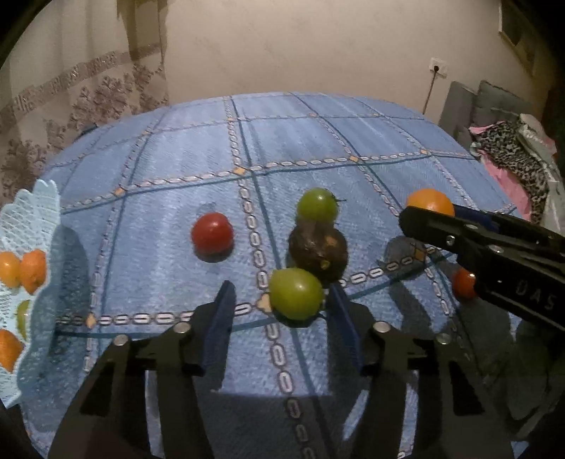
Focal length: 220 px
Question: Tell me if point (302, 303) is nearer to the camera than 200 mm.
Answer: yes

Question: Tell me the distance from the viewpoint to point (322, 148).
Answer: 235 mm

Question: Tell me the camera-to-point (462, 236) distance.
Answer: 76 mm

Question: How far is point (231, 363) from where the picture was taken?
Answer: 100 mm

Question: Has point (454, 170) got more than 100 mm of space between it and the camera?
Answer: yes

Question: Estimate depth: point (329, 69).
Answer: 825 mm

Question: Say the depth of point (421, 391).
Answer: 49 mm

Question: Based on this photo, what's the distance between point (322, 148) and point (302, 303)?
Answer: 189 mm

